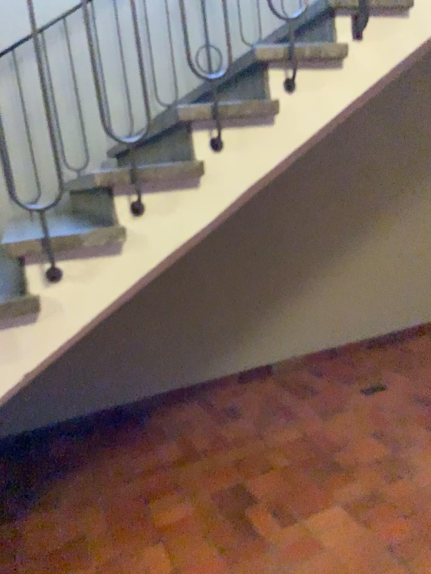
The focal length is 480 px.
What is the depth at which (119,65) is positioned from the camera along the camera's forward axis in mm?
3068

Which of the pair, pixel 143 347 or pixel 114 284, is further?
pixel 143 347

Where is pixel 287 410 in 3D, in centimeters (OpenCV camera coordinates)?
(49, 88, 326)

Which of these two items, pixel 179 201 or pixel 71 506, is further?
pixel 71 506

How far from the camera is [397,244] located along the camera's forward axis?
13.5 ft

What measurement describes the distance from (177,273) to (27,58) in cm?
163

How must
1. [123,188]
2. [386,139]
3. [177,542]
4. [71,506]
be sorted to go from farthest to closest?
[386,139] > [71,506] > [177,542] > [123,188]

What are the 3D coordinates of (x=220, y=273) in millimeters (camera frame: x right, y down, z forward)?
(41, -53, 3580)

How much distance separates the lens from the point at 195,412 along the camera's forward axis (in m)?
3.37

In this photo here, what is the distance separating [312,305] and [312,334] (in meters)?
0.25

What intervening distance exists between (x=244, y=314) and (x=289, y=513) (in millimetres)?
1658

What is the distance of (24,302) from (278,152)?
98 cm

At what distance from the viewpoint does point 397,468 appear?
8.26 feet

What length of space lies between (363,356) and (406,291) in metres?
0.76

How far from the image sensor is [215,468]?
106 inches

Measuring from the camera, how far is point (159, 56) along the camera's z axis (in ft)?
10.2

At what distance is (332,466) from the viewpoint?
8.52 feet

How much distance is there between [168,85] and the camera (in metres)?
3.17

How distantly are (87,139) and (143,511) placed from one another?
2.20 meters

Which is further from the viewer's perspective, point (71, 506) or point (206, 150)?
point (71, 506)

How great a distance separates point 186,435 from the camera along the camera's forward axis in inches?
121

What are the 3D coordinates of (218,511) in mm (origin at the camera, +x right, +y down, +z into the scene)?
(16, 1121, 2346)

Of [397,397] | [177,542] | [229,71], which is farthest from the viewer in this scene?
[397,397]
